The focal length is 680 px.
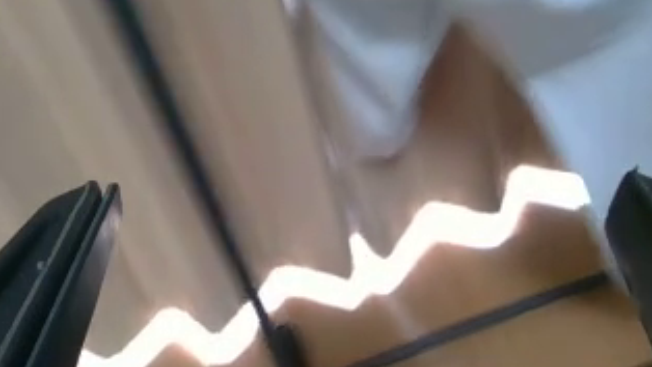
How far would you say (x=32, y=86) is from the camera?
2.288 feet

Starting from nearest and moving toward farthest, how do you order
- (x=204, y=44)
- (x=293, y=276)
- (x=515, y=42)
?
1. (x=515, y=42)
2. (x=204, y=44)
3. (x=293, y=276)

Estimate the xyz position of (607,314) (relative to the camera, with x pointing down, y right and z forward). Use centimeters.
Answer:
(17.8, 38.1, 91.2)

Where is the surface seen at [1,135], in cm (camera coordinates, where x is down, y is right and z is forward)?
(-5.2, -35.3, 73.1)

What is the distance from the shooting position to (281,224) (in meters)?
0.92

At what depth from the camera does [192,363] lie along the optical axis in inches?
39.12

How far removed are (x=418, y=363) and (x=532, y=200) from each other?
0.33 m

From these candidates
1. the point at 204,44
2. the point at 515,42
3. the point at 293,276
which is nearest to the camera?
the point at 515,42

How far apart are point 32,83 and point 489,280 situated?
0.66 m

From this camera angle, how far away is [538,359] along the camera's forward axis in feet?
2.90

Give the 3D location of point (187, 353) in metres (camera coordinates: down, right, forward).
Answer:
(0.258, -0.209, 1.006)

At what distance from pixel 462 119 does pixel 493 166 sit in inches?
4.54

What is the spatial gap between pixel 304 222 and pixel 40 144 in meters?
0.35

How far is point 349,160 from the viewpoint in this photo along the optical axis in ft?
2.95

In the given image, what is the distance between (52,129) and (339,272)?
0.45 m

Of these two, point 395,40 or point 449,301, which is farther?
point 449,301

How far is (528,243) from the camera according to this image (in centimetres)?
101.9

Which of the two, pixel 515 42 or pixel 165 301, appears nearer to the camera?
pixel 515 42

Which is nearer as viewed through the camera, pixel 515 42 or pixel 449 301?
pixel 515 42

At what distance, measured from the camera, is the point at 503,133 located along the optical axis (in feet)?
3.18

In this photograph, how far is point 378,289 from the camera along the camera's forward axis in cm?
101.2

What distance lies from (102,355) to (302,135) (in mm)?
461

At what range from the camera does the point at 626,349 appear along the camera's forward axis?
87.2cm
